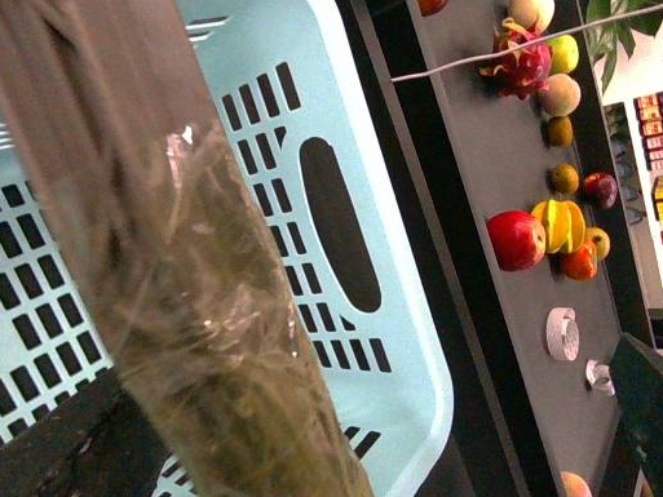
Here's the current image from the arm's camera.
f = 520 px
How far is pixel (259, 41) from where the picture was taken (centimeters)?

Roughly 27.3 centimeters from the viewpoint.

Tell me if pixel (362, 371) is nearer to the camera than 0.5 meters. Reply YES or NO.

YES

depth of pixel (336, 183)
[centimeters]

Depth: 30.3 centimeters.

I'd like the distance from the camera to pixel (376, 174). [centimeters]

About 28.8 centimeters from the camera.

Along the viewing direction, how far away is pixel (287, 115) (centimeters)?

Estimated at 29.0 centimeters.

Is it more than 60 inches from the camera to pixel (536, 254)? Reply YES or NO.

NO

